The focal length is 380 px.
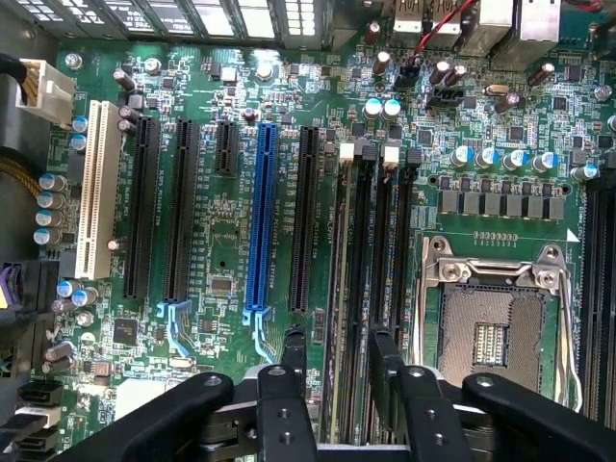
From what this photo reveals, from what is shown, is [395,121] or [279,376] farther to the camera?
[395,121]

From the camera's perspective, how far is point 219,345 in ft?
0.62

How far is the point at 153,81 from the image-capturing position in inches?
7.64

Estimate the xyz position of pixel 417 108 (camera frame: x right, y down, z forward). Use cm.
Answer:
(5.5, -6.4, 19.0)

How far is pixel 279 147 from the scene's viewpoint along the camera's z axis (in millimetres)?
192

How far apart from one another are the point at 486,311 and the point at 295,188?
0.367 feet

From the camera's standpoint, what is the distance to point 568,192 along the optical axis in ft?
0.61

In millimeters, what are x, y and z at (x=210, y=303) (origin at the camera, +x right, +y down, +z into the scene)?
(-49, 34, 190)

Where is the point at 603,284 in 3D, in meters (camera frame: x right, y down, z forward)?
(0.145, 0.024, 0.184)

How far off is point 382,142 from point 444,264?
0.07 meters

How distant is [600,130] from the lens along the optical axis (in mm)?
187

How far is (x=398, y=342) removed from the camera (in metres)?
0.18

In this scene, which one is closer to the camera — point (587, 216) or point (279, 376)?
point (279, 376)

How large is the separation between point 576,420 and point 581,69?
17.9 cm

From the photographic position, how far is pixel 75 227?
193 millimetres

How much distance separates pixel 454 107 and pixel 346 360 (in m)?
0.14

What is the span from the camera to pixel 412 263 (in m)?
0.19

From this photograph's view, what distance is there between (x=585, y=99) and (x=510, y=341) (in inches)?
4.99

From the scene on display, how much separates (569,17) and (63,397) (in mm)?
310

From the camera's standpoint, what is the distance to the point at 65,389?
190 millimetres
